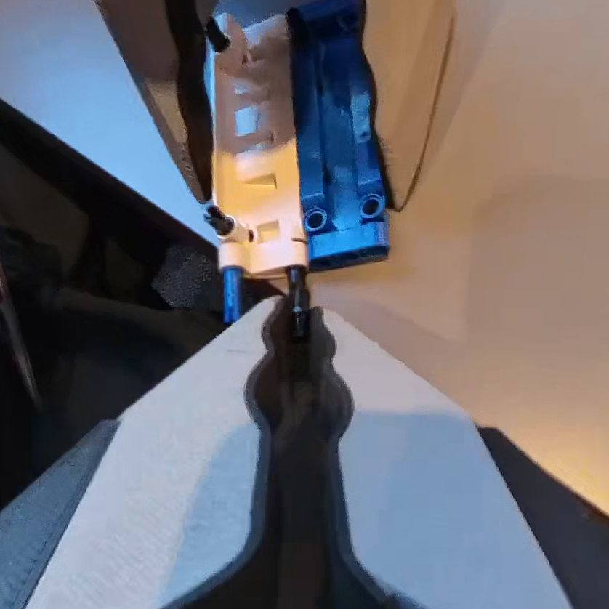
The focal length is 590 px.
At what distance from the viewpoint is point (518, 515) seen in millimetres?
77

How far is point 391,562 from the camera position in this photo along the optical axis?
0.070 m

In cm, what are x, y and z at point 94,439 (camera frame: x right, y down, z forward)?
(-3.3, 2.2, 9.0)

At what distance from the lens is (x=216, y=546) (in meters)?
0.071

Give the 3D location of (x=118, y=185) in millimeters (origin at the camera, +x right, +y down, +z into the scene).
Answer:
(-65, -39, 208)

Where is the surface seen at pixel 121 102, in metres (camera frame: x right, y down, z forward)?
(-0.065, -0.069, 0.215)

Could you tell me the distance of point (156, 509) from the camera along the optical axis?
77mm

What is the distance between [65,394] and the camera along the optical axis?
28.9 centimetres

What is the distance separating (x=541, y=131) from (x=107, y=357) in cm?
22.0

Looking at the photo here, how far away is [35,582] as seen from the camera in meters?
0.066

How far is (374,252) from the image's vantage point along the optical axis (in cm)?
16.4

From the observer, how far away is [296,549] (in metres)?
0.198

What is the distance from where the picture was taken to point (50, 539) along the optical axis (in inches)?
2.84
